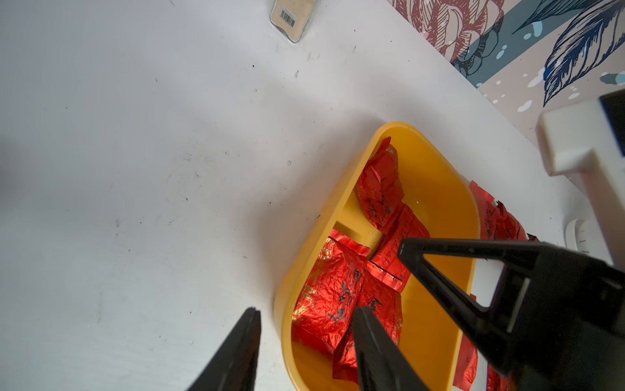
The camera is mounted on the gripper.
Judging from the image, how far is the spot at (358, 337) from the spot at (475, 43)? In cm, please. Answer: about 56.4 cm
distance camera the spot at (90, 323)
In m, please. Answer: about 0.150 m
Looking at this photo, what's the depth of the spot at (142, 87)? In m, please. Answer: about 0.195 m
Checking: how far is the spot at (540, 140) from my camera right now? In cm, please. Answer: about 9.9 cm
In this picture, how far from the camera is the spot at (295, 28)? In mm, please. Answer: about 258 mm
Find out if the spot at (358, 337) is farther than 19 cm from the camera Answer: no
